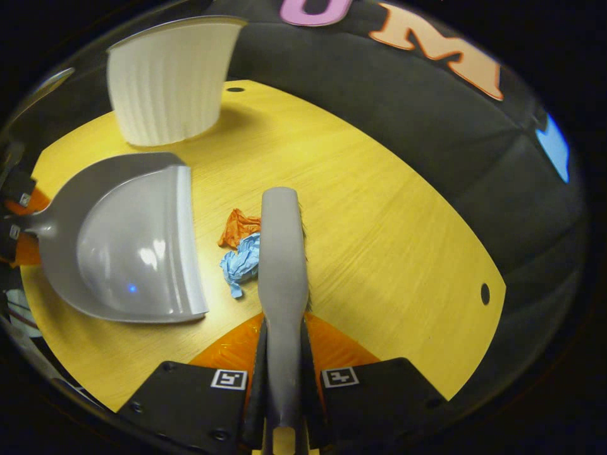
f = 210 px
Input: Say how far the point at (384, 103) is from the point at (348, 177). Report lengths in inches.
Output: 9.9
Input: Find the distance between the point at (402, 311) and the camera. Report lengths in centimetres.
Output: 22.1
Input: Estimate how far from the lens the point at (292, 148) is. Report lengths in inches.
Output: 12.9
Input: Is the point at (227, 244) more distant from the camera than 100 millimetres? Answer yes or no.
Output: Yes.
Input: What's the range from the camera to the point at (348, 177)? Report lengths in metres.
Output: 0.322
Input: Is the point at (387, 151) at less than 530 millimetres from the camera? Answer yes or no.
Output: Yes.
